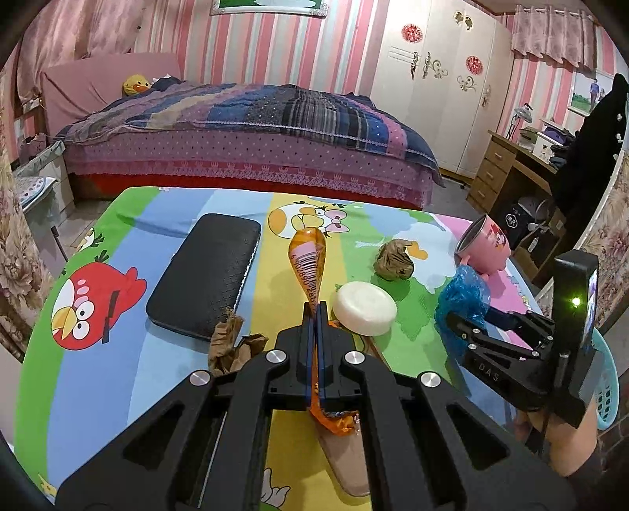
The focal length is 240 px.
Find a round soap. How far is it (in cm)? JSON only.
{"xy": [365, 309], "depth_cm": 20.5}
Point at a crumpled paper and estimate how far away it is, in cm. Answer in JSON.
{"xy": [230, 346], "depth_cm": 14.7}
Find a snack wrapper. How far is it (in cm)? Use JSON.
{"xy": [308, 263], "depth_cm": 12.4}
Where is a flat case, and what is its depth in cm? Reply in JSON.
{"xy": [206, 275], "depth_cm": 21.5}
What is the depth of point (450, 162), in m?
2.28
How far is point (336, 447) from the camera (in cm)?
13.0
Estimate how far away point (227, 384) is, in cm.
7.0
